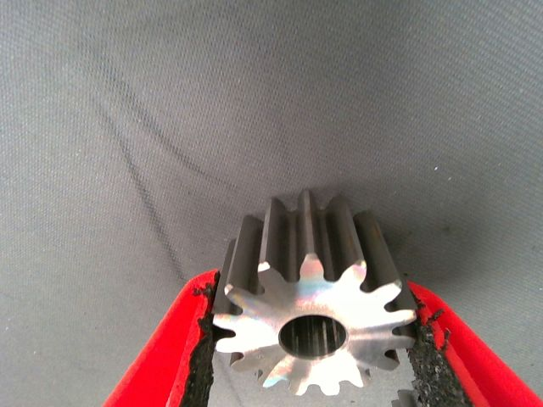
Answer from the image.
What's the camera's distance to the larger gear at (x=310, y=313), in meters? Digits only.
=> 0.073
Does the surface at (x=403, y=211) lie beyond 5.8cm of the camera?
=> Yes
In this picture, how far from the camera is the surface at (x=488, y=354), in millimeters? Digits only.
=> 64
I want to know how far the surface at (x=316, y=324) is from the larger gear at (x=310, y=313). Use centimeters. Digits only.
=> 1.2
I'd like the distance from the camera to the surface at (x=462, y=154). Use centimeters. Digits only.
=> 8.9
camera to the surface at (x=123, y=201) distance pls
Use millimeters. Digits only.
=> 99
